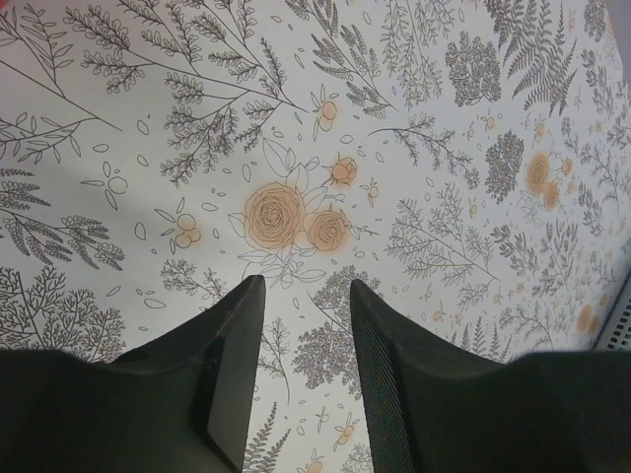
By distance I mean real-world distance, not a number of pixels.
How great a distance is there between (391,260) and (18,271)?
0.224 meters

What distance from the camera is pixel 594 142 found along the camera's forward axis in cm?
42.4

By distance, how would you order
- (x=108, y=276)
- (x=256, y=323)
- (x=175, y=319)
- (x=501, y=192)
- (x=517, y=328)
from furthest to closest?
1. (x=517, y=328)
2. (x=501, y=192)
3. (x=175, y=319)
4. (x=108, y=276)
5. (x=256, y=323)

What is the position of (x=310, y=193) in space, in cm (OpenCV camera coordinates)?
(0.1, -2.8, 23.6)

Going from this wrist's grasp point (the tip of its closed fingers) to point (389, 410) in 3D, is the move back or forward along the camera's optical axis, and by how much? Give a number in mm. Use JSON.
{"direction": "back", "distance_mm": 75}

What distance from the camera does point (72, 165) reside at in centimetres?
16.7

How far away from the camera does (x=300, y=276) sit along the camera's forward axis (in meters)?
0.245

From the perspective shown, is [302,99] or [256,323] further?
[302,99]

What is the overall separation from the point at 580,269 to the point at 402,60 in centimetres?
38.4

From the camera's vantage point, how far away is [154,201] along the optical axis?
0.189 meters

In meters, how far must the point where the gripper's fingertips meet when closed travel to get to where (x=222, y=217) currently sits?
0.081

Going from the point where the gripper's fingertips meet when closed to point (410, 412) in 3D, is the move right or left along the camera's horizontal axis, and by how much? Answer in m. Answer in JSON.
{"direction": "right", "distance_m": 0.017}

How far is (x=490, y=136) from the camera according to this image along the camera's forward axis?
321mm

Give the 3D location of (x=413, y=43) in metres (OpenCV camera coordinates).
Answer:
(0.071, -0.131, 0.256)

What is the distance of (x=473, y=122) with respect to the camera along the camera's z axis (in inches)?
12.05

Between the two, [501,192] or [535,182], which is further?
[535,182]

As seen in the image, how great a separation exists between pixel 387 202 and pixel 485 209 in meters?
0.119

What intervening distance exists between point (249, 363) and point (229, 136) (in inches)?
4.99

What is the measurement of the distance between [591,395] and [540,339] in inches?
19.78

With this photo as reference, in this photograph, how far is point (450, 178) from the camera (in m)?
0.304

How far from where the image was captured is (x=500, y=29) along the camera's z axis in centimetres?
30.0

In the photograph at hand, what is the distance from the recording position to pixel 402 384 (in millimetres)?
65

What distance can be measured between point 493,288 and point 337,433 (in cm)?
20.2

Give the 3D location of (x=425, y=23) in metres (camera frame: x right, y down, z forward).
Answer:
(0.079, -0.146, 0.258)

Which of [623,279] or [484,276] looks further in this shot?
[623,279]

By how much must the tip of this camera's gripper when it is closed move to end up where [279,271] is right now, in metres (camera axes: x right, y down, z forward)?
(-0.016, 0.001, 0.087)

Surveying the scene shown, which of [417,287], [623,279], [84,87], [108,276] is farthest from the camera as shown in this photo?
[623,279]
